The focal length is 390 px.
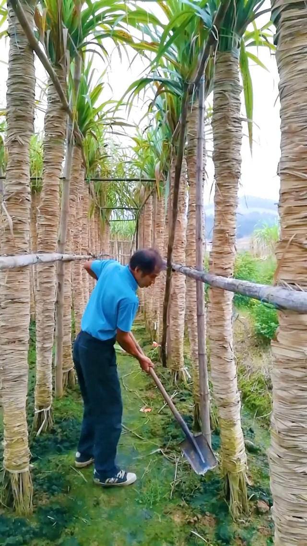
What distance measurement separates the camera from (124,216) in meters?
9.50

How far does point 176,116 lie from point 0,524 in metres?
2.74

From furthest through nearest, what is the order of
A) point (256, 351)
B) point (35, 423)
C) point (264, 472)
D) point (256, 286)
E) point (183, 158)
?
point (256, 351) → point (183, 158) → point (35, 423) → point (264, 472) → point (256, 286)

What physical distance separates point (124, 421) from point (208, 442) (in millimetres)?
946

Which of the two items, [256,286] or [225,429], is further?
[225,429]

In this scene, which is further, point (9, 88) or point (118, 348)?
point (118, 348)

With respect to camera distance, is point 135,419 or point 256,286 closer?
point 256,286

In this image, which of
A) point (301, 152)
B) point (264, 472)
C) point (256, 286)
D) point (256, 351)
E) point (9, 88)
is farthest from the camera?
point (256, 351)

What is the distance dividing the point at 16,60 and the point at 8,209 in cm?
69

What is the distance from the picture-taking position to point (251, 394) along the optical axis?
338cm

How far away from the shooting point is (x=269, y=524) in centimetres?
180

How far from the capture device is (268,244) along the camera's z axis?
5.05 meters

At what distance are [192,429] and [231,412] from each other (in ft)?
2.97

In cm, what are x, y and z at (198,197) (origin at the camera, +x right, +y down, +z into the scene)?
(25, -43, 217)

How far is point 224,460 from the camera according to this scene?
6.34 ft

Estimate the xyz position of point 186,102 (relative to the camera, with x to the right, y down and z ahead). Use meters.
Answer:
(0.19, -0.97, 2.19)

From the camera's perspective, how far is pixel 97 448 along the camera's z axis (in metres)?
2.22

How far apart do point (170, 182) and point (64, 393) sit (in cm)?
200

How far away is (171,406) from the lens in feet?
7.85

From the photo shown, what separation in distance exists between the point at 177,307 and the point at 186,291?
26.4 inches

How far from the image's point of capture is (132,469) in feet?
7.77

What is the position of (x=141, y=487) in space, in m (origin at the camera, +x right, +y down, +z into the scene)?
(-0.07, 1.22, 2.19)

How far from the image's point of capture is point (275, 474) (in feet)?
3.01
